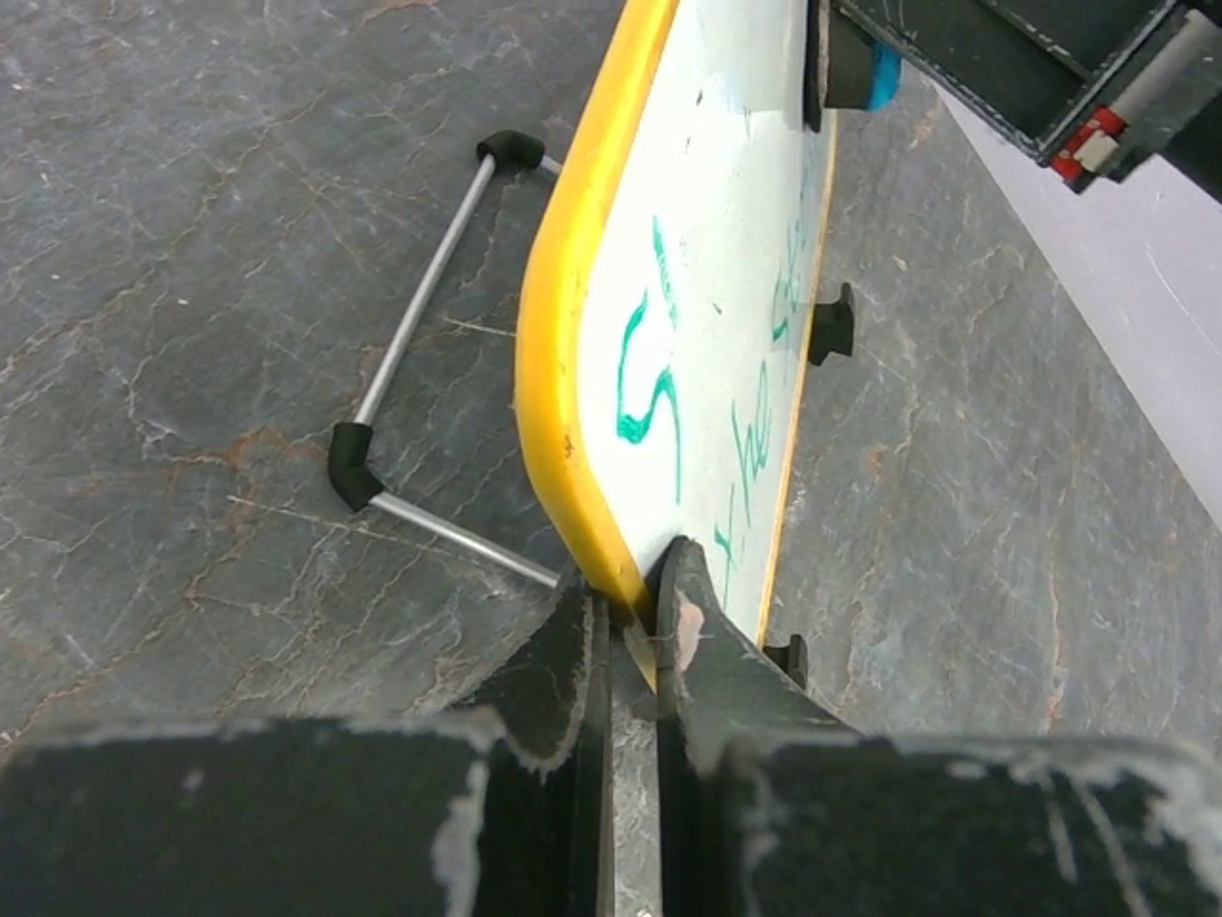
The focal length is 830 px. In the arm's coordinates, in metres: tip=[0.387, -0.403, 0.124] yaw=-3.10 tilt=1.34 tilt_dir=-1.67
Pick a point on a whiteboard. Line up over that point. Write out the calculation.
Whiteboard: at (667, 310)
Going straight down, the gripper lands at: (441, 661)
Error right in the image ~ -0.014 m, after correcting for the viewing angle (in raw pixels, the point is right of the landing spot)
Error up in the image ~ 0.031 m
Image right, in the arm's axes = (cos(yaw), sin(yaw)) = (cos(-3.10), sin(-3.10)) = (-0.999, -0.042)
Image up, in the arm's axes = (-sin(yaw), cos(yaw)) = (0.042, -0.999)
Move = error right * image right + error up * image up = -0.014 * (-0.999, -0.042) + 0.031 * (0.042, -0.999) = (0.015, -0.030) m
Goal = tip + move = (0.387, -0.403) + (0.015, -0.030) = (0.402, -0.433) m
Length of the move = sqrt(0.015**2 + (-0.030)**2) = 0.034 m
Lined up to begin with (within 0.02 m)? 0.034 >= 0.02, so no
